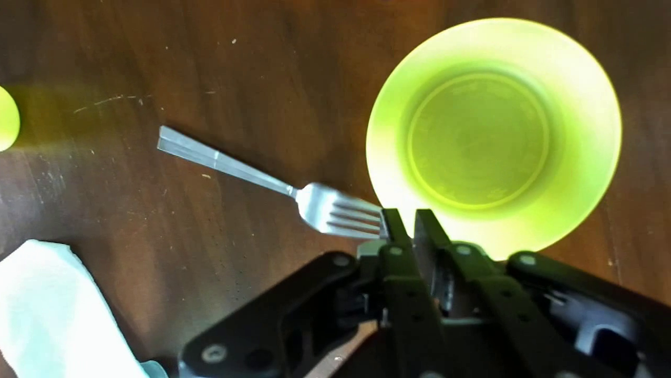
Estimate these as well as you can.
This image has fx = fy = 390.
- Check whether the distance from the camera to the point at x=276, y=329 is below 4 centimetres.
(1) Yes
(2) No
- (2)
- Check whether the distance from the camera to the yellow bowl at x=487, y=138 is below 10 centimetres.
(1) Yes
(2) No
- (2)
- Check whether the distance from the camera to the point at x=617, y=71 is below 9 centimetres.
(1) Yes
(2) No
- (2)
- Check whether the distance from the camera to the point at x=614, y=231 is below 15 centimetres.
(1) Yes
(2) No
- (2)
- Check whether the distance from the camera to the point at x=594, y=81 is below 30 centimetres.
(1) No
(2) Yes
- (2)
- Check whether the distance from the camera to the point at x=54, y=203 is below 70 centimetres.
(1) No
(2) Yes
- (2)
